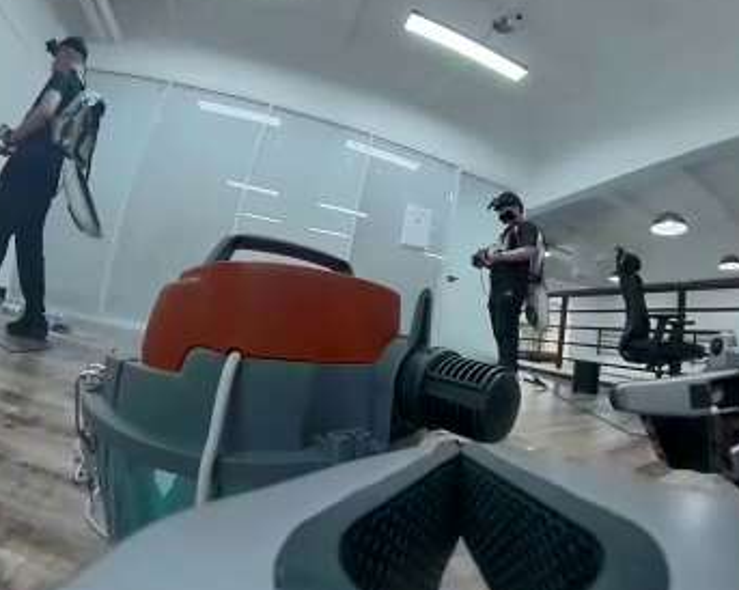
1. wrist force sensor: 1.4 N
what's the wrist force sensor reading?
it reads 1.4 N
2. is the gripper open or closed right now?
it looks closed, with the finger tips touching.
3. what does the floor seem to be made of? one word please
wood
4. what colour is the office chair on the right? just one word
black
5. how far apart the vacuum cleaner at x=276, y=354 and pixel x=561, y=119
about 4.69 meters
6. What's the depth of the vacuum cleaner at x=276, y=354 in this frame?
about 0.21 meters
